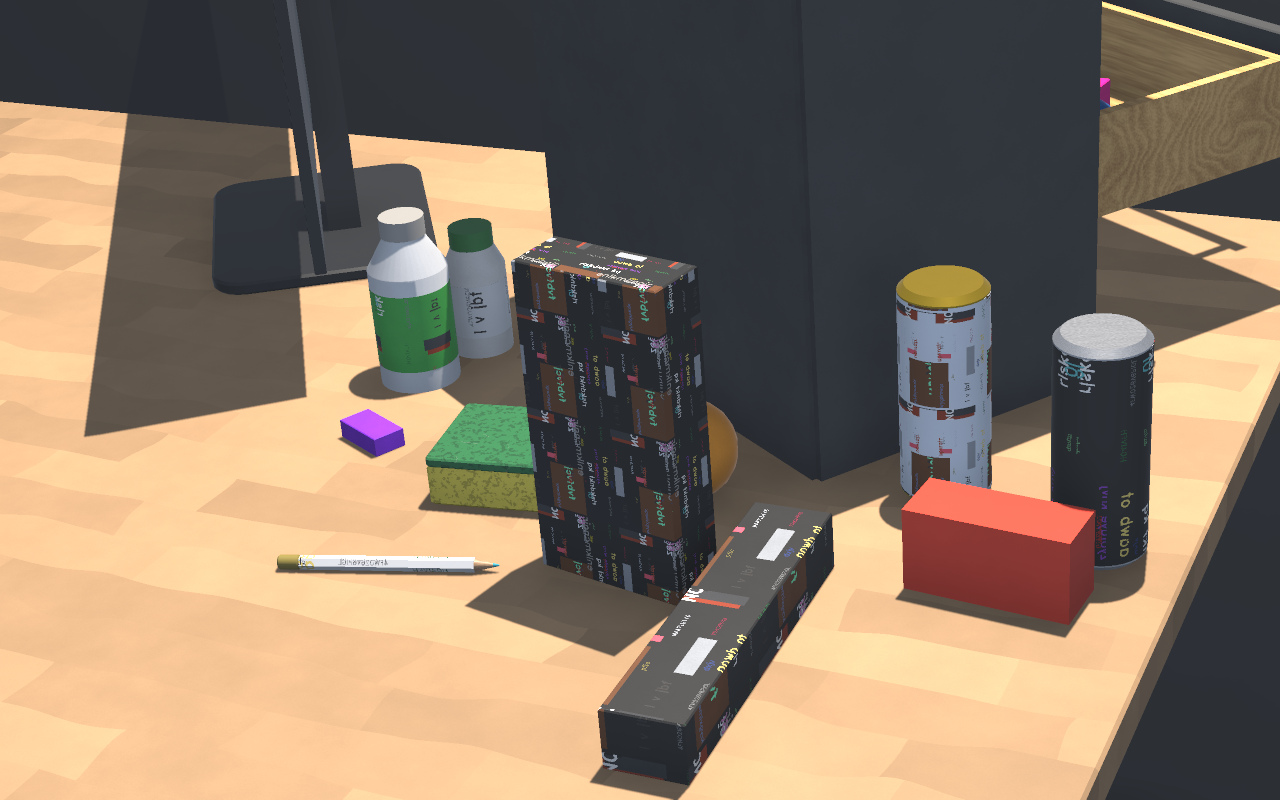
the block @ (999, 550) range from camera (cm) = 117
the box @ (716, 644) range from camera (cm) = 111
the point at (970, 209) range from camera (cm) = 131
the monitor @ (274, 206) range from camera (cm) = 178
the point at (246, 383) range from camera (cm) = 151
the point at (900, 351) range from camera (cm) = 126
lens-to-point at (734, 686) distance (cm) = 111
